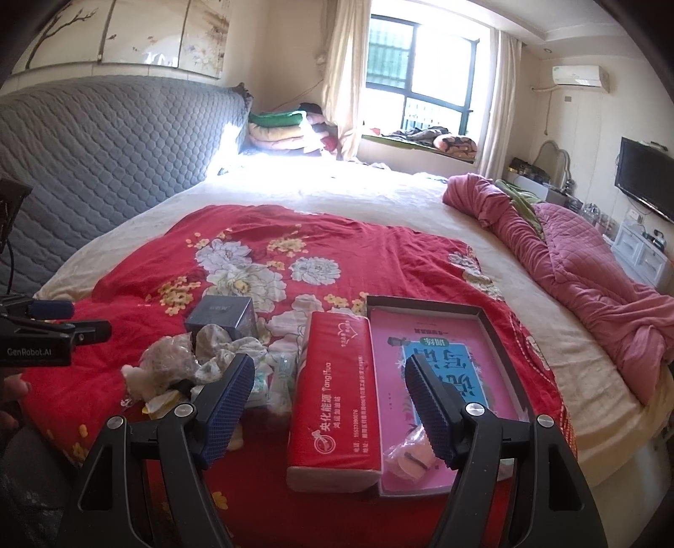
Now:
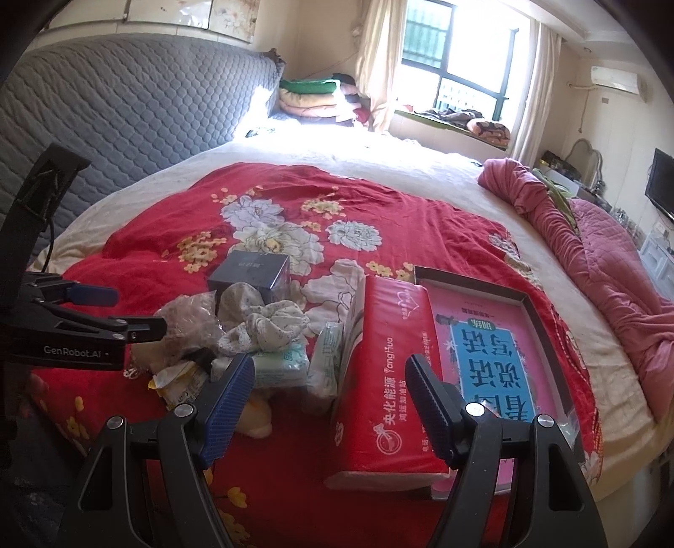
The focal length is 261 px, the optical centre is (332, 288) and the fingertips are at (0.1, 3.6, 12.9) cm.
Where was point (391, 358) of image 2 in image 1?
[328, 379]
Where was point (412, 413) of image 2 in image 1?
[346, 422]
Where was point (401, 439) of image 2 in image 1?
[334, 442]
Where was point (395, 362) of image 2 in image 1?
[332, 382]
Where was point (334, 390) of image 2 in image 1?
[289, 408]
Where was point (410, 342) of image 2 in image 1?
[347, 365]
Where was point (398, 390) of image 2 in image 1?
[333, 404]
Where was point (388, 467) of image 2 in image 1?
[324, 463]
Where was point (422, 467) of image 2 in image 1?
[353, 464]
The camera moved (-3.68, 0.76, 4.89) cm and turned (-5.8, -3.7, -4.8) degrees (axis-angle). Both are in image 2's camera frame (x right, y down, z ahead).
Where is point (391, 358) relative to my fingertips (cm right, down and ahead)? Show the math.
In image 1: (328, 379)
Lens distortion: small
Corrected for the turn = (328, 379) rotated by (5.8, 3.7, 4.8) degrees = (338, 350)
Parallax in x = 338 - 391 = -53 px
Pixels from centre = 338 - 332 = 6 px
Depth = (focal length * move right - pixels from centre * move ahead) / parallax = (261 * (-3.68) - 6 * 4.89) / (-53) = (-960.48 - 29.34) / (-53) = -989.82 / (-53) = 18.7 cm
Right of the camera: about 4.4 cm
Down from the camera: about 5.2 cm
From the fingertips = (right, down, depth) - fingertips = (4.4, 5.2, 18.7) - (0.1, 3.6, 12.9) = (4.3, 1.6, 5.8) cm
Would closing now pinch that exact spot? no
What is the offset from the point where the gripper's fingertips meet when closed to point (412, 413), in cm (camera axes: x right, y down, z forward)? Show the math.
In image 1: (346, 422)
Lens distortion: too large to triangulate
Depth: about 14.8 cm
Right of the camera: about 5.2 cm
Down from the camera: about 8.0 cm
From the fingertips = (right, down, depth) - fingertips = (5.2, 8.0, 14.8) - (0.1, 3.6, 12.9) = (5.1, 4.4, 1.9) cm
Would closing now pinch that exact spot? no
